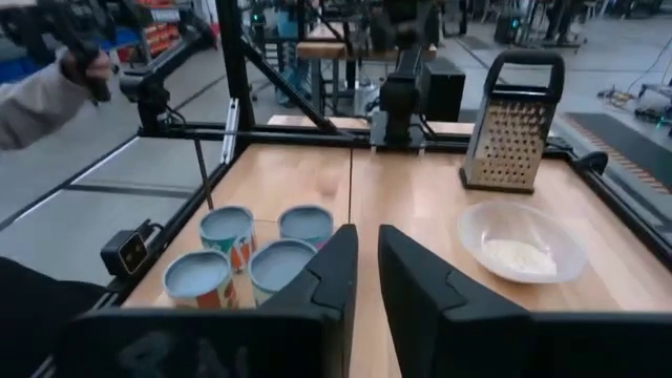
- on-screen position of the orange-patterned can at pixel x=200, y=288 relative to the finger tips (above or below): Below.
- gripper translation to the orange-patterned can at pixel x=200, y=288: Left: 5 inches, down: 6 inches and forward: 7 inches.
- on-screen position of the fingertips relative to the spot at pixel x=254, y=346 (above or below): Above.
